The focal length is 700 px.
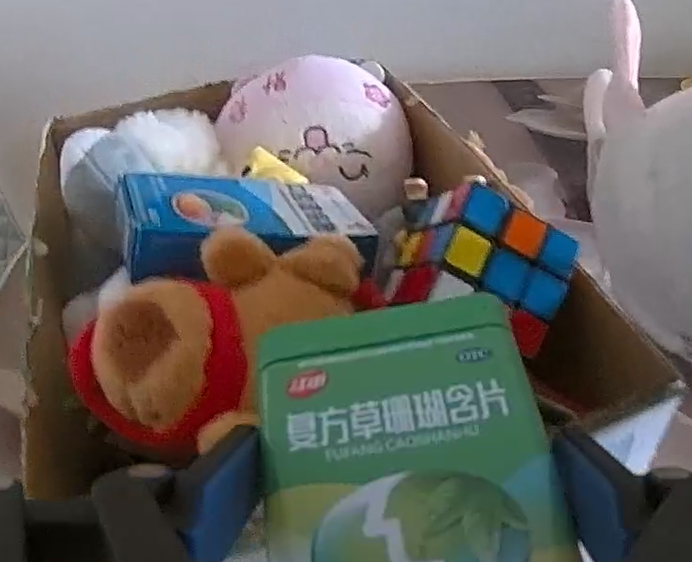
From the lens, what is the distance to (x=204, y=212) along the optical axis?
27.6 cm

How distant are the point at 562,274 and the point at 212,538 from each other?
0.617ft

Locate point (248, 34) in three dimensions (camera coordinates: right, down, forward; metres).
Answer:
(-0.106, -0.260, 0.705)

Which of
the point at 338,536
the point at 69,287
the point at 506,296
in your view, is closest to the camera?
the point at 338,536

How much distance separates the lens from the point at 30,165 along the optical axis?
75.7 centimetres

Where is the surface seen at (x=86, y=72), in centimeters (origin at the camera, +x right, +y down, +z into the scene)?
(-28.6, -22.5, 70.5)

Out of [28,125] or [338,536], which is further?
[28,125]

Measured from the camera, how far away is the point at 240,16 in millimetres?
693

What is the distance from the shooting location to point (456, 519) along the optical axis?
12.2 centimetres

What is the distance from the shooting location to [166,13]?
68.0 cm

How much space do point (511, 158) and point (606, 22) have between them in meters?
0.28

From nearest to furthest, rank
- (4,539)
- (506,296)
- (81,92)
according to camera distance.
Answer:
(4,539), (506,296), (81,92)

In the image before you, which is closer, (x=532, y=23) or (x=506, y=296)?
(x=506, y=296)

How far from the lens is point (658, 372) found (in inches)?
8.99

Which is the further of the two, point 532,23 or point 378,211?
point 532,23

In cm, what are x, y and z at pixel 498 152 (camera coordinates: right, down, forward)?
(13.7, -11.7, 61.6)

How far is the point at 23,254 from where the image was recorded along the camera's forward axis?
1.695ft

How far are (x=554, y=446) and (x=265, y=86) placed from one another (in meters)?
0.29

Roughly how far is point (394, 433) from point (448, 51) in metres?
0.68

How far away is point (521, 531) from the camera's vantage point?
0.390 ft

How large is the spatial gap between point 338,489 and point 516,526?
1.37 inches

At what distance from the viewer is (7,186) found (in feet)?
2.52

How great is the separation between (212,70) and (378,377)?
64.5 centimetres
